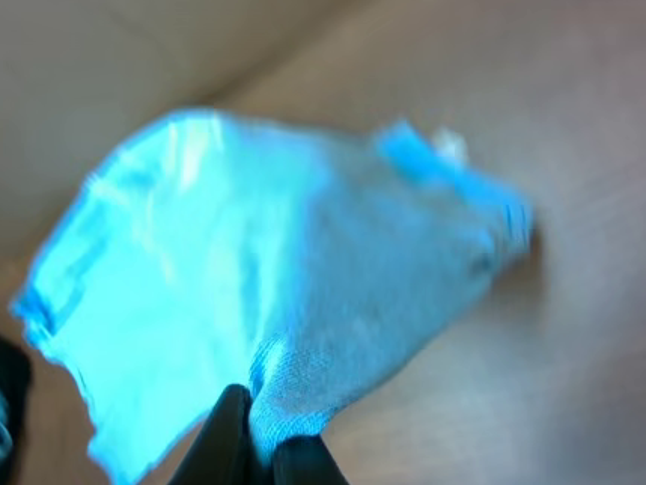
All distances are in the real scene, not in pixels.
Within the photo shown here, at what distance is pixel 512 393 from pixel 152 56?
0.432m

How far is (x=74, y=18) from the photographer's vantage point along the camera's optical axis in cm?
37.7

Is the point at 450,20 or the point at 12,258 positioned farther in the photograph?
the point at 12,258

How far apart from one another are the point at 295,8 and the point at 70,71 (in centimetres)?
22.3

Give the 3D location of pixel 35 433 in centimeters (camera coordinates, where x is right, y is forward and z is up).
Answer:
(-40.0, 63.5, -26.6)

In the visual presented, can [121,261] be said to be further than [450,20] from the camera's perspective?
Yes

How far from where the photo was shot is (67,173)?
55.9cm

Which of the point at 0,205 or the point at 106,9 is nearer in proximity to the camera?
the point at 106,9

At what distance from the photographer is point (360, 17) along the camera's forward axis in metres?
0.492

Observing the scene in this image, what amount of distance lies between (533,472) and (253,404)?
387 millimetres

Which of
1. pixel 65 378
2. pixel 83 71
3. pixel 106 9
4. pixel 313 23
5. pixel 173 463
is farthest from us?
pixel 65 378

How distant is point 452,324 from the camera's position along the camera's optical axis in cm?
43.1

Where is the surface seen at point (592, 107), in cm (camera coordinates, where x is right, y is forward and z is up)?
(20.6, 40.4, 10.5)

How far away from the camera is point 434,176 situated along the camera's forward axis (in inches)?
16.93

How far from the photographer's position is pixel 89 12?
1.244ft

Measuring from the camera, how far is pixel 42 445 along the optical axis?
2.052 ft

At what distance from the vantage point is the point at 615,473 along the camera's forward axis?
0.378m

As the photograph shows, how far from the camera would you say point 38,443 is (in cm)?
63.0

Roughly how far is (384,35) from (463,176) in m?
0.164

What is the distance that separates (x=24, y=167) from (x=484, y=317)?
1.647 ft

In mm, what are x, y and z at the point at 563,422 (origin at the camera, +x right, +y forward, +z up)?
(178, 393, -134)

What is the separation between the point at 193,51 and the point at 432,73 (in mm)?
229

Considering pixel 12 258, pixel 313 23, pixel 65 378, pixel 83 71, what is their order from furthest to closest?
pixel 12 258 > pixel 65 378 > pixel 313 23 > pixel 83 71
